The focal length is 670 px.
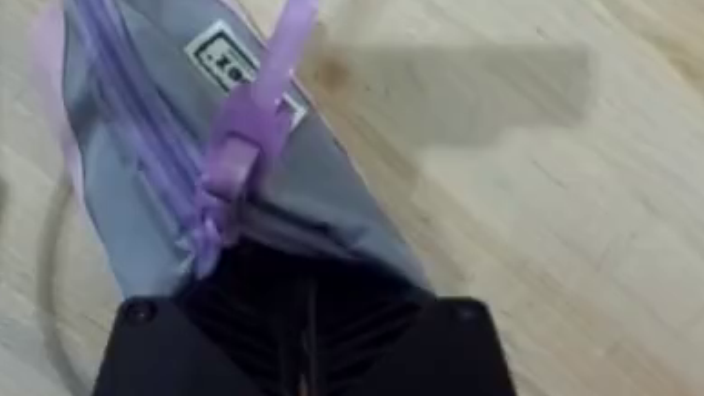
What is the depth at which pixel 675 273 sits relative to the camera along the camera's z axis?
288 millimetres

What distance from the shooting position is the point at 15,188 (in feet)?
0.800

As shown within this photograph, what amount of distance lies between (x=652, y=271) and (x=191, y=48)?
0.679 ft

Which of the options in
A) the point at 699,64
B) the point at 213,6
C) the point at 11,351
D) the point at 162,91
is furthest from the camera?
the point at 699,64

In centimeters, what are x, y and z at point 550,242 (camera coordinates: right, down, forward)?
(8.0, 1.8, 27.8)

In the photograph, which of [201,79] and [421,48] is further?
[421,48]

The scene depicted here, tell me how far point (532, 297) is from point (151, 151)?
17.1 cm

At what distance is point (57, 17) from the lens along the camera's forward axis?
21.9cm

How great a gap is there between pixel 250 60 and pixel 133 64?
0.121 feet

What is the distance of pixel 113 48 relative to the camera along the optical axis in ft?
0.631

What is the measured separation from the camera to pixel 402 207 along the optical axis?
0.873ft

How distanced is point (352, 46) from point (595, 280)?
0.139 metres

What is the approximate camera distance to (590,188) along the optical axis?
27.6 cm

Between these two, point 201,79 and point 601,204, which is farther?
point 601,204

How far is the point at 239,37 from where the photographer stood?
21.3 centimetres

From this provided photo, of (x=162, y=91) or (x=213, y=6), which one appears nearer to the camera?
(x=162, y=91)

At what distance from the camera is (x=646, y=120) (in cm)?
27.5

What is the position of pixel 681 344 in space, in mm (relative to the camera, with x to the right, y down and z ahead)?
(139, 62, 294)

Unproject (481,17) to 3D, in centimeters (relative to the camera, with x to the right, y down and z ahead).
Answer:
(4.8, -6.8, 25.8)

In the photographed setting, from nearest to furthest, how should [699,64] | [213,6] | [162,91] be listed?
[162,91], [213,6], [699,64]

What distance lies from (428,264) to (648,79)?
0.112m

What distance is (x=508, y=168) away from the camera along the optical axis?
10.62 inches

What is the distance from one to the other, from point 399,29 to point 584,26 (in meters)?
0.072
